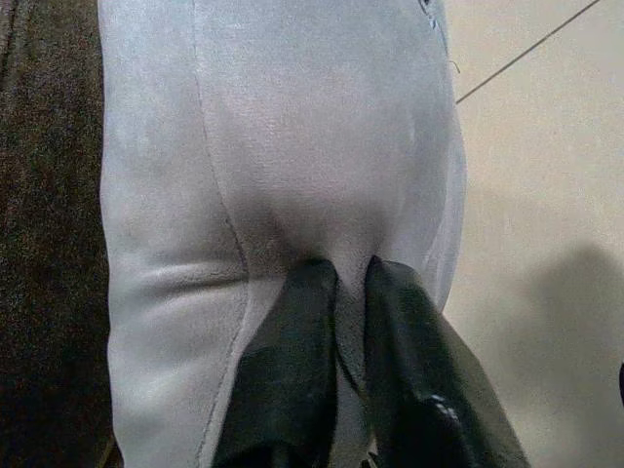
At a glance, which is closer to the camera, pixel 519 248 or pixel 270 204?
pixel 270 204

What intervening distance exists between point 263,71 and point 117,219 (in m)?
0.053

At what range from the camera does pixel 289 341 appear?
6.6 centimetres

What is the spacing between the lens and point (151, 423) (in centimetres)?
10.0

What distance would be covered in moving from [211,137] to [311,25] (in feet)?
0.115

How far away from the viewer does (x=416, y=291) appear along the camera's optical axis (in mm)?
75

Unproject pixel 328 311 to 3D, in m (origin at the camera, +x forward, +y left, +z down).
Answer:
(0.075, -0.002, 0.015)

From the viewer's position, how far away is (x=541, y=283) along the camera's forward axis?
37.0 cm

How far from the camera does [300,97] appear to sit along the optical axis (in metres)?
0.088

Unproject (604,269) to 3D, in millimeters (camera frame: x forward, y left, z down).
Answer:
(366, -267, 32)

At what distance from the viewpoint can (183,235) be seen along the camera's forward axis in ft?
0.310

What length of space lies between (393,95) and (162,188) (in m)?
0.061

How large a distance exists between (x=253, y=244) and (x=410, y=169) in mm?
47

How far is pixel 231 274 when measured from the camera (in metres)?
0.097

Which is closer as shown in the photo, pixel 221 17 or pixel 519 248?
pixel 221 17

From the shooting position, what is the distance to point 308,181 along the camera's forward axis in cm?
8.9

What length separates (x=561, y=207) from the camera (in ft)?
1.254

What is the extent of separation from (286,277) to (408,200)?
0.132 feet

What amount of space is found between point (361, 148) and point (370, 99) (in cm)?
1.2

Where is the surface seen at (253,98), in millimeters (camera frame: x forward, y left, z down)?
(87, 14, -30)

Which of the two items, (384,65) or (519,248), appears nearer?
(384,65)
